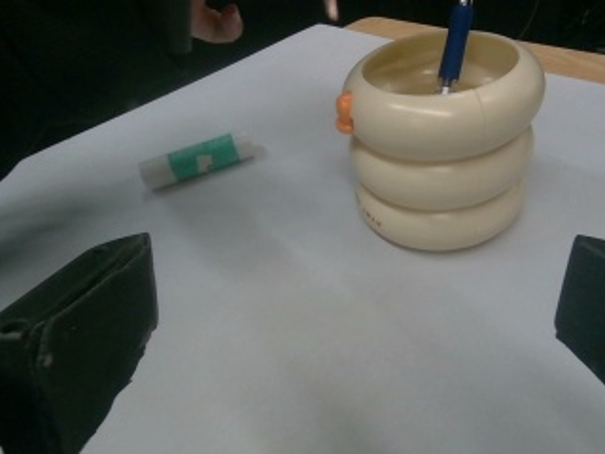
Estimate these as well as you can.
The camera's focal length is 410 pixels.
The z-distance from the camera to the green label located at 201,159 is 0.350 m.
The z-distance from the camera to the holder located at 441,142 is 0.186 m.
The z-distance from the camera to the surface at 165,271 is 0.285 m.
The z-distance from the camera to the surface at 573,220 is 0.241 m.
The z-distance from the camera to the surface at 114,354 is 0.072 m.
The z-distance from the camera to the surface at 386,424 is 0.181 m.
